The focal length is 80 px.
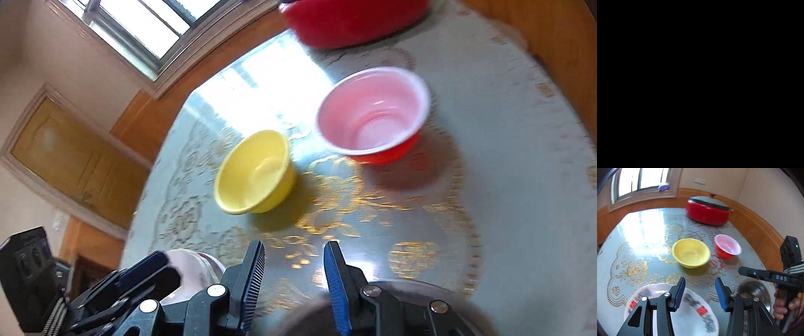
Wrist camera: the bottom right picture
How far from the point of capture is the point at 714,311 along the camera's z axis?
19.0cm

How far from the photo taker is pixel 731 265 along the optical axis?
313 mm

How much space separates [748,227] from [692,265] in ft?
4.401

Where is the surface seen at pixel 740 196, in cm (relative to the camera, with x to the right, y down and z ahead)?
(81.1, -121.6, 107.6)

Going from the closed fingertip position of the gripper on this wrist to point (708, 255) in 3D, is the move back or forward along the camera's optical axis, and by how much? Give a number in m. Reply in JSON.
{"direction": "forward", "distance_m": 0.123}

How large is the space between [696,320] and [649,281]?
17.2 cm

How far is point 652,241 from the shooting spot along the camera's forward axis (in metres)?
0.303

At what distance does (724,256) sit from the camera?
0.297m

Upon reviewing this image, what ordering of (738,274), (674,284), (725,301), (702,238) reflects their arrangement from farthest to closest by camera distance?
(702,238), (738,274), (674,284), (725,301)

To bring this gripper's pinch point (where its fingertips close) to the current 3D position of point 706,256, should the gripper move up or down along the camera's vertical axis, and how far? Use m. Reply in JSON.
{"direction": "up", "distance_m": 0.038}

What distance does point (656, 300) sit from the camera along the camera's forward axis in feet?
0.219

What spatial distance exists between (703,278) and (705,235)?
0.785 feet

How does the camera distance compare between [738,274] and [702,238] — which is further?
[702,238]

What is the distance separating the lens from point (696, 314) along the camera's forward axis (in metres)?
0.144

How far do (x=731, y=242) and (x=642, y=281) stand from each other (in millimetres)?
379

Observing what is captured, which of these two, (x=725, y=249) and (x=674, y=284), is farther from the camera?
(x=725, y=249)

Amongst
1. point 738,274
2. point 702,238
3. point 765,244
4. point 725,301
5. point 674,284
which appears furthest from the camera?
point 765,244

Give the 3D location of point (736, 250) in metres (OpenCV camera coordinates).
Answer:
(0.153, -0.034, 0.313)

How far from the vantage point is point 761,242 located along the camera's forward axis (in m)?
0.910

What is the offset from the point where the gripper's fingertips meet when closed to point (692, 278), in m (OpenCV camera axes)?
(-0.023, 0.030, 0.114)

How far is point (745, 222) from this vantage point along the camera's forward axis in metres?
1.154

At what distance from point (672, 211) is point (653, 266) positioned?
516mm

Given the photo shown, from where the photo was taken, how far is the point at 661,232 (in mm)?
349

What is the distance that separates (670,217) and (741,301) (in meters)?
0.580

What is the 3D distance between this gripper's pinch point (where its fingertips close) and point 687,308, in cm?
8.7

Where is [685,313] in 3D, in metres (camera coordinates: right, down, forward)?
(-0.034, 0.130, 0.149)

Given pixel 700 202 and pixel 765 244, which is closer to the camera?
pixel 700 202
